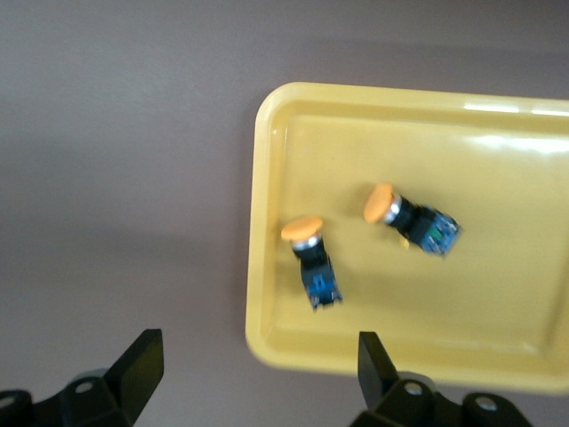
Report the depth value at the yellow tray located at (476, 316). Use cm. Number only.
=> 34.6
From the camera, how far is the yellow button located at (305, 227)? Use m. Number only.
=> 0.311
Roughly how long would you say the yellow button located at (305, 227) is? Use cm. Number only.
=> 3.9
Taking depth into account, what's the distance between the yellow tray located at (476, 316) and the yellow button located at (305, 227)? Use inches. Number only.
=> 7.9
